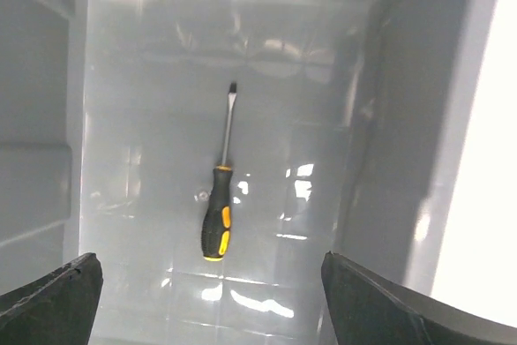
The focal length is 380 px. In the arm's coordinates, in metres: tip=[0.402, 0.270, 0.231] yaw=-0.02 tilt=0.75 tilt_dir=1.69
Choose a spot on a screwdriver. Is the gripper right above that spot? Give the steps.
Screwdriver: pixel (216, 224)
Spot straight below the gripper: (244, 202)
Error right in the image ≈ -0.025 m
Error up in the image ≈ -0.018 m
Image right, in the arm's axes = (cos(yaw), sin(yaw)) = (cos(-0.02), sin(-0.02)) = (1.000, -0.020)
Image up, in the arm's axes = (-sin(yaw), cos(yaw)) = (0.020, 1.000)
Move = error right × image right + error up × image up = -0.025 × (1.000, -0.020) + (-0.018) × (0.020, 1.000) = (-0.025, -0.017) m
New position = tip + move = (0.402, 0.270) + (-0.025, -0.017) = (0.377, 0.253) m
Distance to move = √((-0.025)² + (-0.017)²) = 0.030 m
Lined up (within 0.02 m)? 0.030 ≥ 0.02, so no
